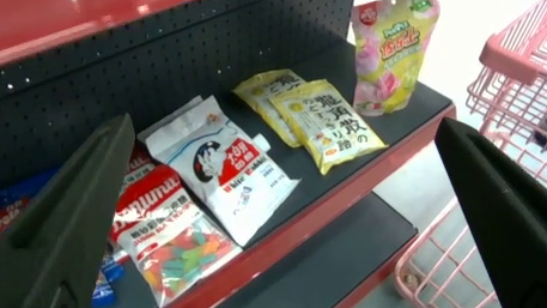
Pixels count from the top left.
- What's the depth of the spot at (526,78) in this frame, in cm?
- 49.9 cm
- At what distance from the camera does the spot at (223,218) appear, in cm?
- 54.3 cm
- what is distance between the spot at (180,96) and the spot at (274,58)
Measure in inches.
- 8.4 in
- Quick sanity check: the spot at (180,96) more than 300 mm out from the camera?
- Yes
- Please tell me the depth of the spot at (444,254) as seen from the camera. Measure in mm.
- 1021 mm
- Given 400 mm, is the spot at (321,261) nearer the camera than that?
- No
